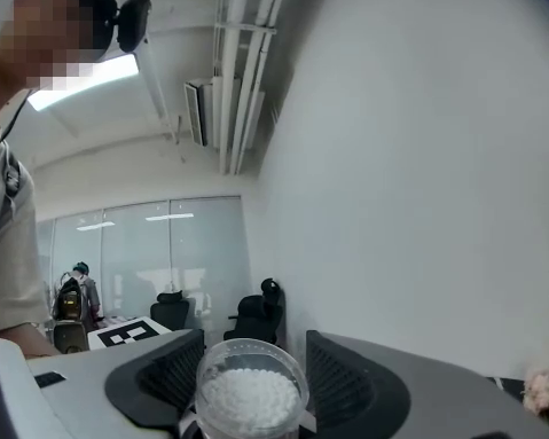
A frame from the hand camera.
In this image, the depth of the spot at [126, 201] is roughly 217 centimeters.
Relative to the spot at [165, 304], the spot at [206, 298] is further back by 49 centimeters.
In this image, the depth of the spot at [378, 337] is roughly 67 centimeters.
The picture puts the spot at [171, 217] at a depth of 229 centimeters.
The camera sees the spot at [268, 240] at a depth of 239 centimeters.
